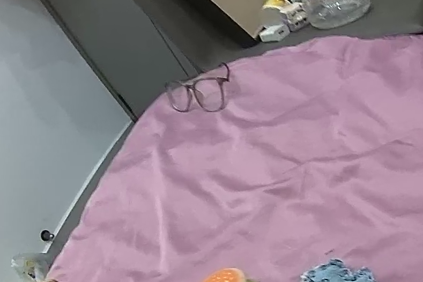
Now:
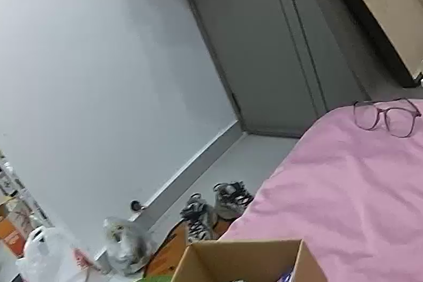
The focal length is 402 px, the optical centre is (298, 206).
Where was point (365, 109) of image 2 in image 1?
[181, 89]
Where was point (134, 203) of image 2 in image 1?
[44, 233]
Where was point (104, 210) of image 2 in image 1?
[13, 247]
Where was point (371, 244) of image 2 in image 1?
[163, 258]
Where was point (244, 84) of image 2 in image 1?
[126, 84]
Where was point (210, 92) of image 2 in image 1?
[95, 100]
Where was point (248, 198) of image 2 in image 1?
hidden
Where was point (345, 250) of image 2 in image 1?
[140, 270]
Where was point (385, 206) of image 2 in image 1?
[182, 205]
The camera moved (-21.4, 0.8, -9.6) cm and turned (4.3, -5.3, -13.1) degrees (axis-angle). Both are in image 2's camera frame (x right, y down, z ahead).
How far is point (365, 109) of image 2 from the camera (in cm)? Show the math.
In image 1: (181, 89)
Lens distortion: too large to triangulate
Depth ≈ 74.3 cm
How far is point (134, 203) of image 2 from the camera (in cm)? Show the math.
In image 1: (44, 233)
Lens distortion: too large to triangulate
Depth ≈ 148.6 cm
